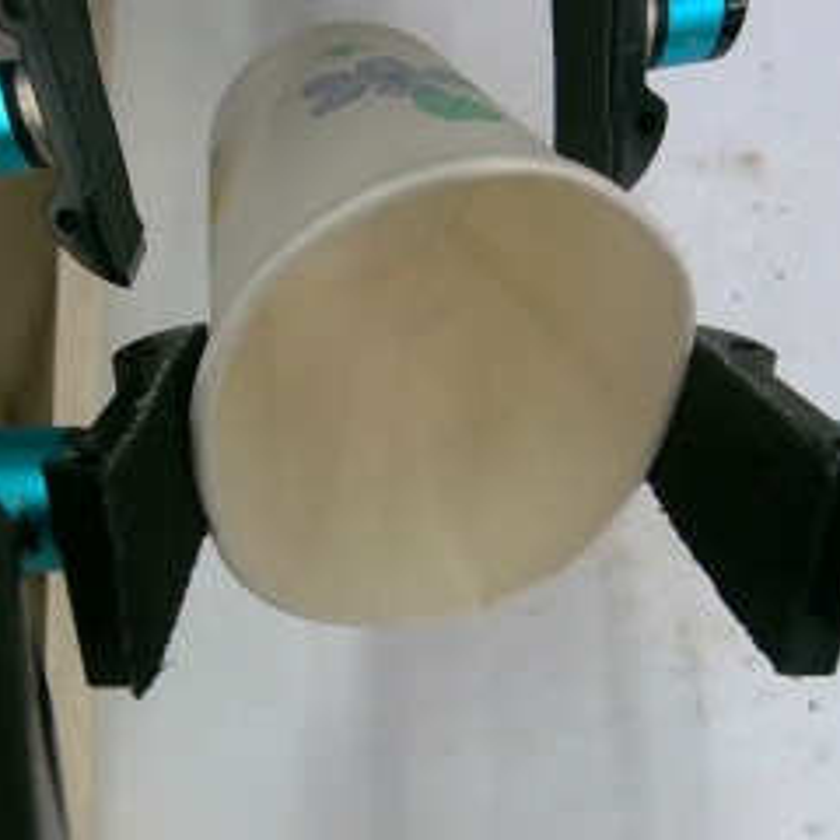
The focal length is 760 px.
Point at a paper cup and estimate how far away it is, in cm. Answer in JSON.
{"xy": [453, 306], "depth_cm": 13.6}
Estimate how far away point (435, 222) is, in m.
0.146
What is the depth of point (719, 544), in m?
0.091
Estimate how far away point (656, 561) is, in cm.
22.0
